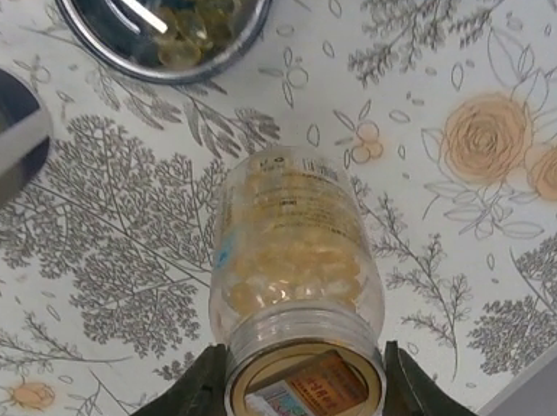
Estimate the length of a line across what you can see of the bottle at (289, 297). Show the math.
Physical size ≈ 4.6 cm
Edges: (210, 297), (382, 297)
Apparent size = 382 - 210 = 172 px
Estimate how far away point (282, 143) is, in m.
0.236
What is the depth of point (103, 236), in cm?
24.7
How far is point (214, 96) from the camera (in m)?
0.223
